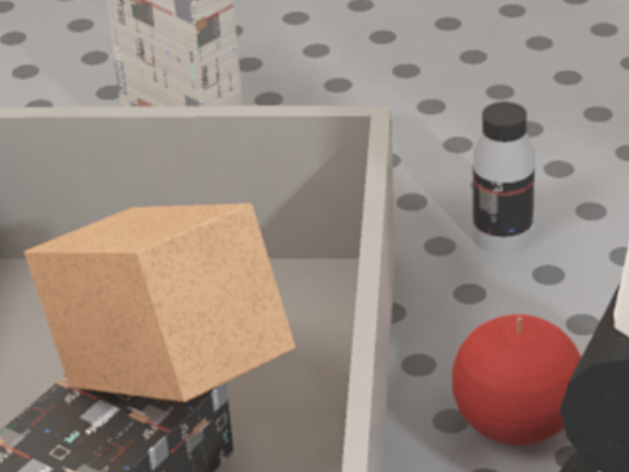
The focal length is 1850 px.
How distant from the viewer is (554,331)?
110.1cm

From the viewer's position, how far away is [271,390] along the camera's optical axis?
1.172m

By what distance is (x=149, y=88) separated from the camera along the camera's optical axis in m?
1.345

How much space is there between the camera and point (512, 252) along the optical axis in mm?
1279

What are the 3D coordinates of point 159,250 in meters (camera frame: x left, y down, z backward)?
(0.082, 0.008, -0.980)

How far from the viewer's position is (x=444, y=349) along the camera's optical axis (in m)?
1.201

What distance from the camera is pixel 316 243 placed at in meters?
1.274

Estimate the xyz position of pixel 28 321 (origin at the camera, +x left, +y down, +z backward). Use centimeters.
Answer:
(19.1, 5.7, -124.2)

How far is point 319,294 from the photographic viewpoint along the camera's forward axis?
1249 millimetres

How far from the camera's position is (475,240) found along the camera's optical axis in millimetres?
1290

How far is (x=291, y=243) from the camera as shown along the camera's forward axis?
1.275m
